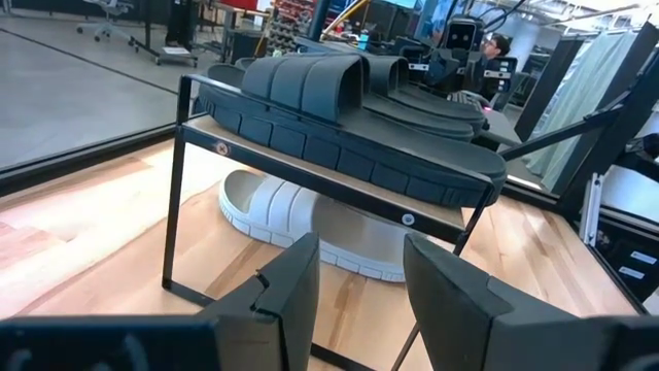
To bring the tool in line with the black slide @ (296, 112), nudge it left.
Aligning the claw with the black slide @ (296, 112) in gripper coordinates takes 3.4 cm left and 2.8 cm up.
